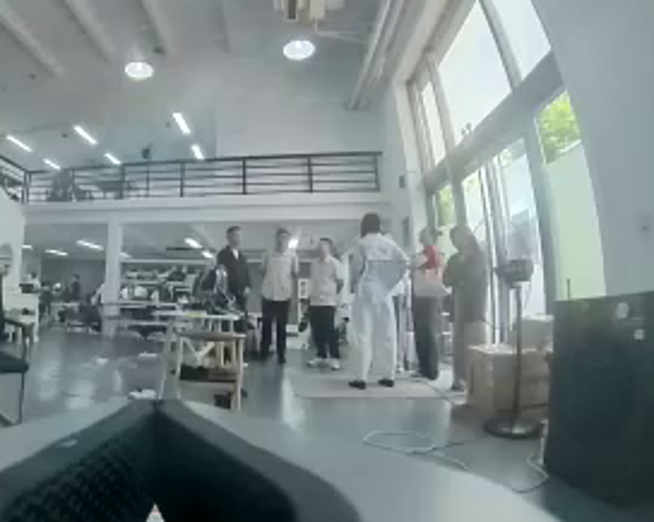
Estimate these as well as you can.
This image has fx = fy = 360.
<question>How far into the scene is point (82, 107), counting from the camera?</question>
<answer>about 6.02 m</answer>
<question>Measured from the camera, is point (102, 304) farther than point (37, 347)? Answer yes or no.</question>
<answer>yes</answer>
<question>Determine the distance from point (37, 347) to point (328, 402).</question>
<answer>about 3.86 m</answer>
